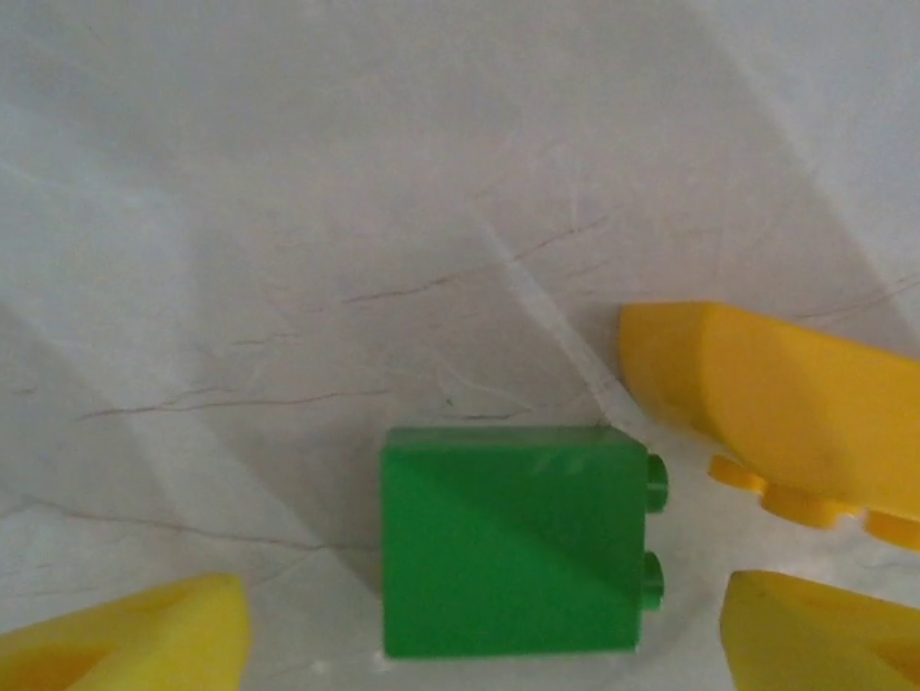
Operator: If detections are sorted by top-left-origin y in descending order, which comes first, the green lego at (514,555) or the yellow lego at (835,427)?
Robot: the green lego
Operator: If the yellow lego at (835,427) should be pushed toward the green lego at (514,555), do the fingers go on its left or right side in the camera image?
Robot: right
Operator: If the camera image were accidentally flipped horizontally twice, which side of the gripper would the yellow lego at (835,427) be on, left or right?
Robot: right
